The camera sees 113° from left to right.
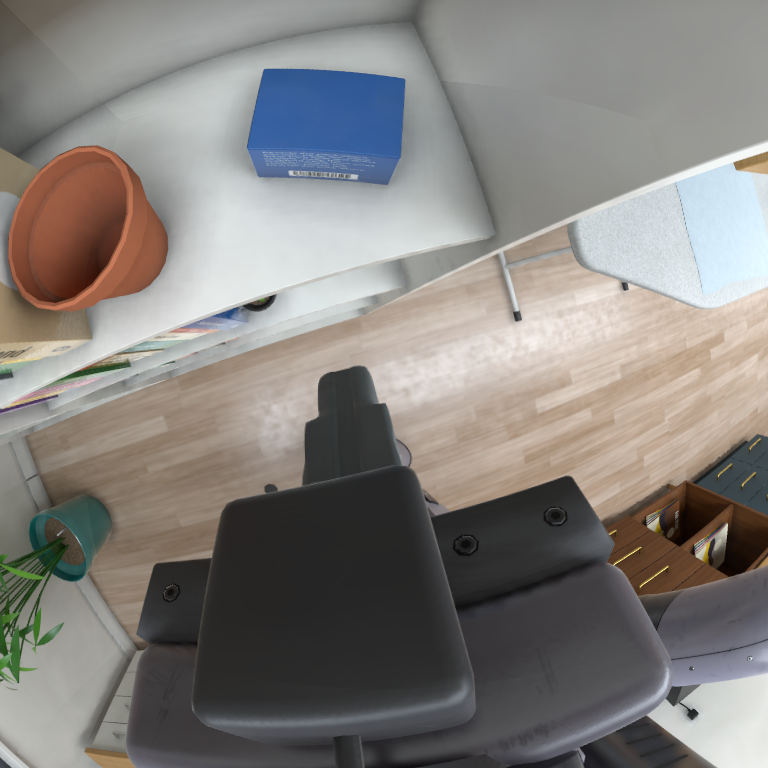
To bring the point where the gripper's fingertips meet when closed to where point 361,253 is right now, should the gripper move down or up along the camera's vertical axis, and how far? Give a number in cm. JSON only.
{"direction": "up", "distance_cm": 10.1}

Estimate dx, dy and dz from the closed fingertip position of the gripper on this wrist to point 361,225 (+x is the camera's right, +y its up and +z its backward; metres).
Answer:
(-0.003, 0.123, -0.113)

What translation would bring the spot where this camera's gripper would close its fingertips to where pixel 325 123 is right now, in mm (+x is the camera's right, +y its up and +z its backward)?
(-24, 174, -52)

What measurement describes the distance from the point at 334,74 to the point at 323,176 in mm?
78

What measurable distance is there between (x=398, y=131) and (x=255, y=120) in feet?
0.310

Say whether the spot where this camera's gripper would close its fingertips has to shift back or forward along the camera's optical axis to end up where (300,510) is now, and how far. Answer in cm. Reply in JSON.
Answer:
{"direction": "back", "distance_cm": 10.6}

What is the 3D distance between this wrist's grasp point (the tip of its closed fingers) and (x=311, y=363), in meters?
1.241

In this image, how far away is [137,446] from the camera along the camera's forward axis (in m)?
1.302

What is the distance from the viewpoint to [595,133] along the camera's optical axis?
145mm

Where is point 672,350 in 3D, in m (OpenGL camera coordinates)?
(1.503, 0.175, -1.631)

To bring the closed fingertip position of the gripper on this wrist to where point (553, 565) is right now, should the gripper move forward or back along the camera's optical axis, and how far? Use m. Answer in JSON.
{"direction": "back", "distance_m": 0.101}

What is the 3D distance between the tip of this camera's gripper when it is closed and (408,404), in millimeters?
1293

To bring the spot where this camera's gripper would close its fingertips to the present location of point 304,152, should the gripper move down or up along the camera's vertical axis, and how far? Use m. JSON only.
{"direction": "up", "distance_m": 0.153}

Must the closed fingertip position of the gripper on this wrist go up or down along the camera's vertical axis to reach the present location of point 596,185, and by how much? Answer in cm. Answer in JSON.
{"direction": "up", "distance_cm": 10.8}

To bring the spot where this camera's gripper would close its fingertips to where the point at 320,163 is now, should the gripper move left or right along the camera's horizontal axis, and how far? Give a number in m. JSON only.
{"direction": "left", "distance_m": 0.030}

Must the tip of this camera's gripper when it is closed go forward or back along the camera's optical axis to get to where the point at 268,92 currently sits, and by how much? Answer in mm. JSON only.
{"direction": "forward", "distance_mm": 43}

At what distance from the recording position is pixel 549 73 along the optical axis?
0.494 ft

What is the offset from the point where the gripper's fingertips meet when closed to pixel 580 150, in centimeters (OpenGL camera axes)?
(11.7, 12.9, -0.3)

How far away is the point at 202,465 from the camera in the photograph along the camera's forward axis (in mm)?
1352

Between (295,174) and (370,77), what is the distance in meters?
0.090
